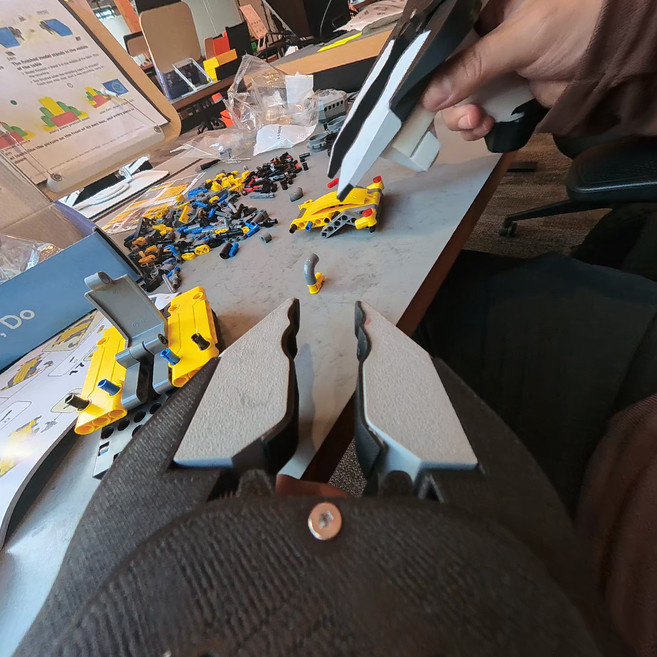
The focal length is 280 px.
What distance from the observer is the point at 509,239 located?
1.161 meters

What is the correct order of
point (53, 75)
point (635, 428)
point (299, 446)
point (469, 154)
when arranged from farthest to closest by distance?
point (53, 75) > point (469, 154) > point (635, 428) > point (299, 446)

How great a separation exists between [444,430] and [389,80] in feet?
0.721

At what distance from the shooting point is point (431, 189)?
0.833 feet

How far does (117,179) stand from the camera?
0.632m

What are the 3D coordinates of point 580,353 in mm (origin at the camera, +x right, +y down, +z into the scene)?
(189, 19, 207)

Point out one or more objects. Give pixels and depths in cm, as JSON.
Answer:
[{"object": "grey lever", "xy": [142, 355], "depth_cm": 14.7}, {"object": "chair", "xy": [611, 178], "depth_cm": 20.1}, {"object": "blue box", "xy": [46, 288], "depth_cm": 23.4}]

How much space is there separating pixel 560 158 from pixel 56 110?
1.983m

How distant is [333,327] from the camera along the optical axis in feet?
0.569

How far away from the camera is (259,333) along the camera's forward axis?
0.345 feet

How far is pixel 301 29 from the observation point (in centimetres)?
78.1

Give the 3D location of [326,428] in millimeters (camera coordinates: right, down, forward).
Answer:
(-1, 48, 132)

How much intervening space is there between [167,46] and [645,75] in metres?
2.241

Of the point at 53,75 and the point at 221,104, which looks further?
the point at 221,104

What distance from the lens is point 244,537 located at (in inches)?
1.87

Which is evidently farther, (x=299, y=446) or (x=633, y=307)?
(x=633, y=307)

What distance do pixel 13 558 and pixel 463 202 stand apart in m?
0.348

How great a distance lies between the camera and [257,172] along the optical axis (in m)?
0.411
